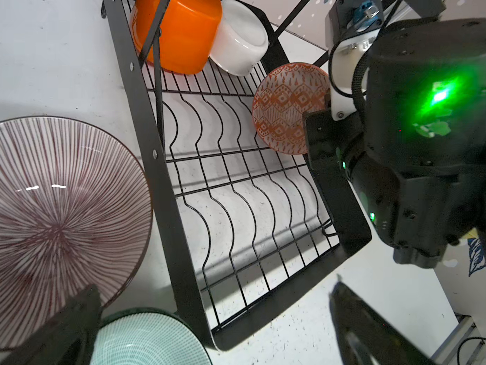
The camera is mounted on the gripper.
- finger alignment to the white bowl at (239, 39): Right by 4 cm; up by 8 cm
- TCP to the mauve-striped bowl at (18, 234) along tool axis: 6 cm
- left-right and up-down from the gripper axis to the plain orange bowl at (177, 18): Left by 4 cm; up by 10 cm
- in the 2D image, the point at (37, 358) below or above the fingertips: Below
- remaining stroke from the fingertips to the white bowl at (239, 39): 32 cm
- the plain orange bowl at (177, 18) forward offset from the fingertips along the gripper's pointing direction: 24 cm
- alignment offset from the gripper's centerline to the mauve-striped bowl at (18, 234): Left by 13 cm; down by 2 cm
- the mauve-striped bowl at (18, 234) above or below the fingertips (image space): Above
